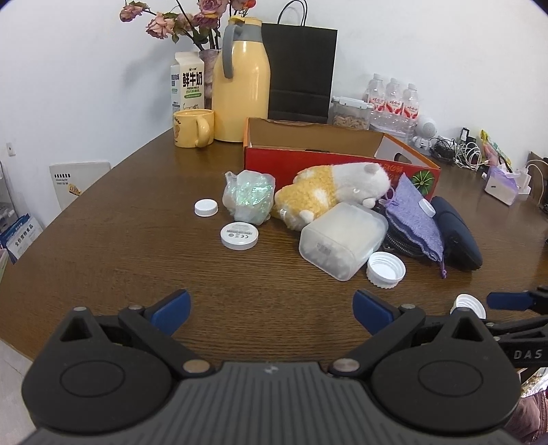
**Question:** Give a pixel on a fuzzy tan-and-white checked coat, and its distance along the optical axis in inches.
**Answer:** not in this picture

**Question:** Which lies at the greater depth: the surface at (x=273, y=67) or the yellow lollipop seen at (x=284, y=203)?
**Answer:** not found

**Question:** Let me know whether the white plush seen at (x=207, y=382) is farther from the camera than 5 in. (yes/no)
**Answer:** white plush not found

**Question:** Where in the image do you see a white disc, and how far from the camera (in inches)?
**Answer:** (x=239, y=235), 10.6 in

